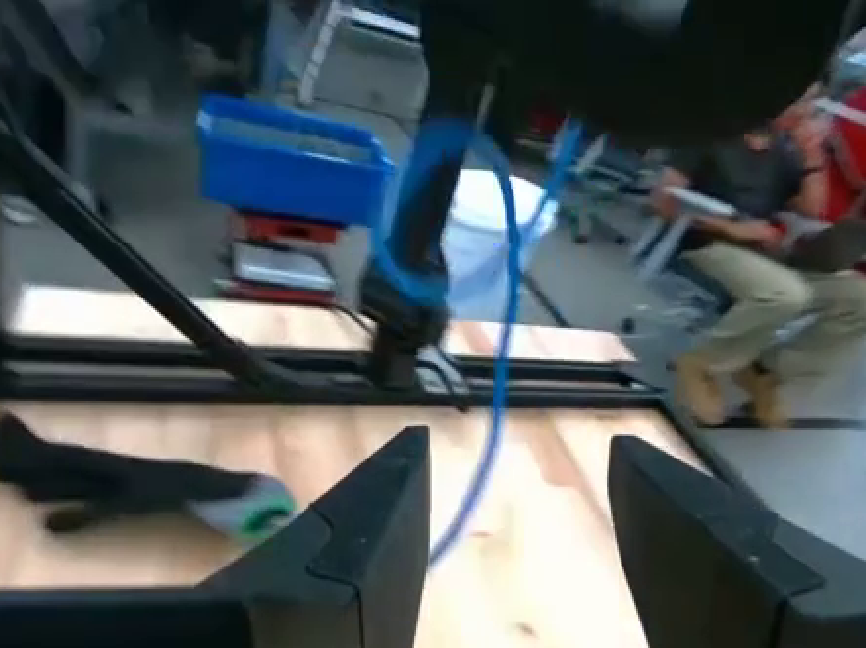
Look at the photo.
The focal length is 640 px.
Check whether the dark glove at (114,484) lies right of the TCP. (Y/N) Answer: N
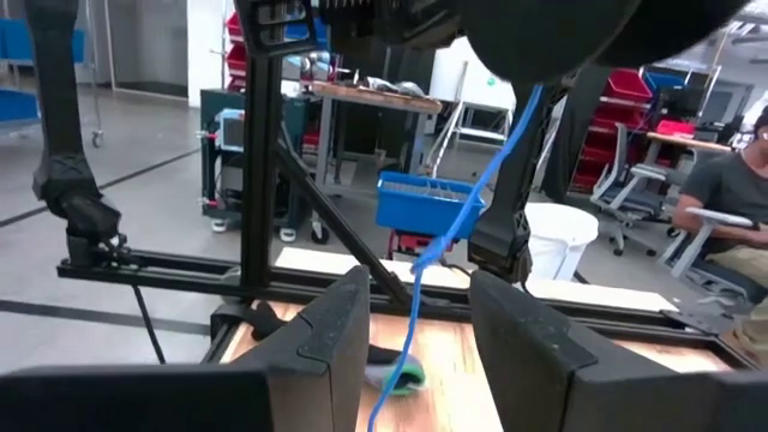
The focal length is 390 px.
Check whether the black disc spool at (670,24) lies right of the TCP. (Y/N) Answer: Y
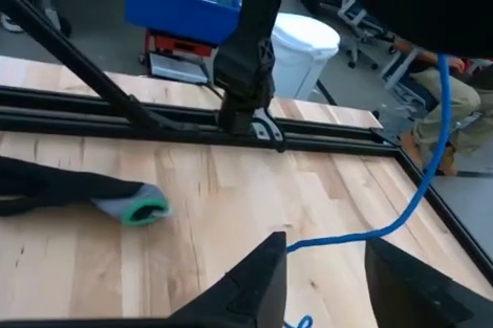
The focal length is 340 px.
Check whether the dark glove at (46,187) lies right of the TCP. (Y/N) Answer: N
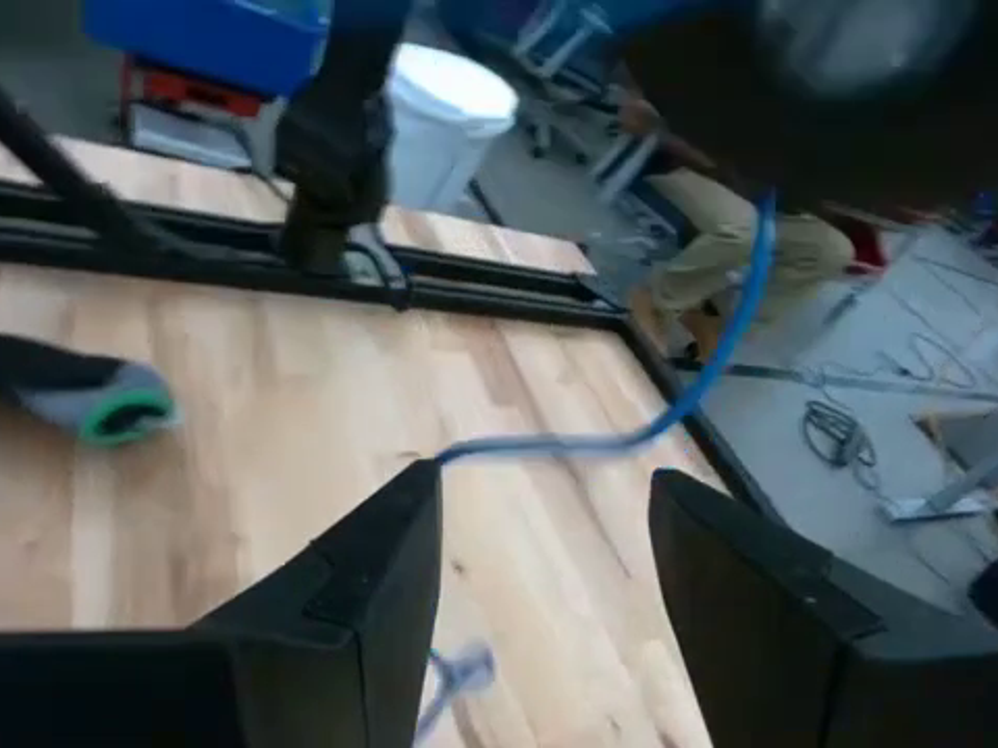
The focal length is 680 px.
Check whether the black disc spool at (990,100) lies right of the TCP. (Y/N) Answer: Y
